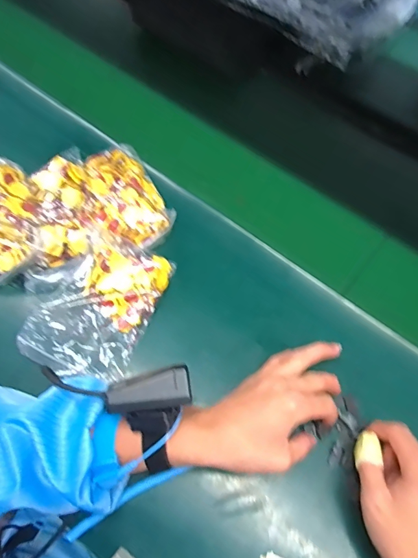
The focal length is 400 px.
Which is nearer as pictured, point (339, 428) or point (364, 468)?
point (364, 468)

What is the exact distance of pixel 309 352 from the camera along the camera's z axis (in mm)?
385

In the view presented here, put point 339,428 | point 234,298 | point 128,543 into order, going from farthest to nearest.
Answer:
point 234,298, point 339,428, point 128,543

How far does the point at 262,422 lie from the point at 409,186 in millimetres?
573

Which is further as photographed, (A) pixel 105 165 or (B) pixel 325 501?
(A) pixel 105 165

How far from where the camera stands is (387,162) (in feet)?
2.351

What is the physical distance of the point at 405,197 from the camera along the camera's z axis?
72.1cm

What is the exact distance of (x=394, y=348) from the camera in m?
0.429

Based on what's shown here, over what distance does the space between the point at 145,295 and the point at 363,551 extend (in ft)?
1.056

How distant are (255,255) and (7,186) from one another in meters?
0.296

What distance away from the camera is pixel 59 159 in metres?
0.490

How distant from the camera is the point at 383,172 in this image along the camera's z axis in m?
0.724

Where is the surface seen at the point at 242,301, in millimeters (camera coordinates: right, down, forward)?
(39, 27, 458)

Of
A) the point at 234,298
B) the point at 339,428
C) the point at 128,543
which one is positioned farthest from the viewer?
the point at 234,298

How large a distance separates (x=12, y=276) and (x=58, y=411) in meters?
0.187

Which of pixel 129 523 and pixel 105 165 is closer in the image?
pixel 129 523

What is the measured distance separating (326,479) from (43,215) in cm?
41.0

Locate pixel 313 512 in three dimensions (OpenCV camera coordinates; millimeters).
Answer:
(97, 217, 357)

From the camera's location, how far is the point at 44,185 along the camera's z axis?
0.480 m

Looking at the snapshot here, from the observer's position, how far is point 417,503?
11.81 inches

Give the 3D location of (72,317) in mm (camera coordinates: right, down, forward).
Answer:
(-146, 42, 421)

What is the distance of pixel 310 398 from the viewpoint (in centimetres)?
33.7

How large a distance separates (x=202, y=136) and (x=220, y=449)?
1.947ft
